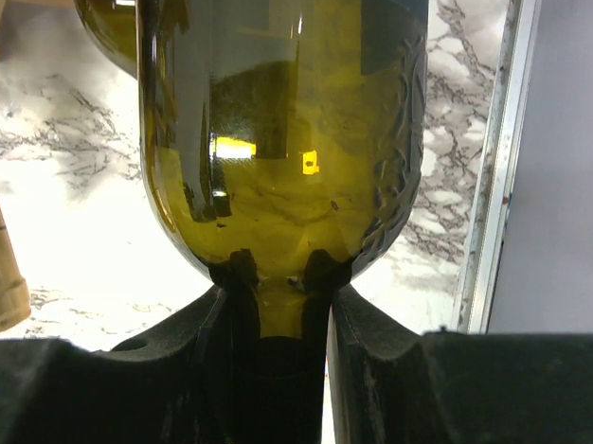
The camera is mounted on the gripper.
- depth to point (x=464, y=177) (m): 0.266
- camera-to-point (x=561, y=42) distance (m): 0.257
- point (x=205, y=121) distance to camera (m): 0.080
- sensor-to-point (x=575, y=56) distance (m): 0.245
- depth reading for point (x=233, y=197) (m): 0.082
